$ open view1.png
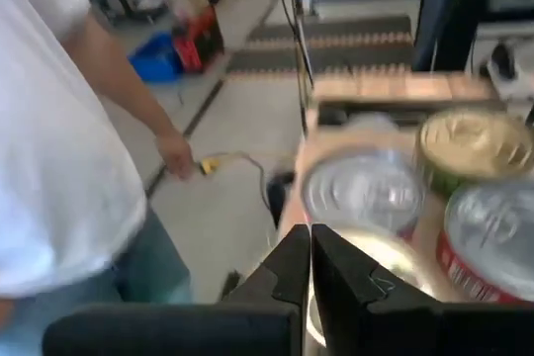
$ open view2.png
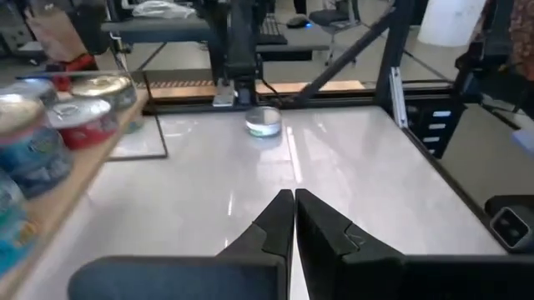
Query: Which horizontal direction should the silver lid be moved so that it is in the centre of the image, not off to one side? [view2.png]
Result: right
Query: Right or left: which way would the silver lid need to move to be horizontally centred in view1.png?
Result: left
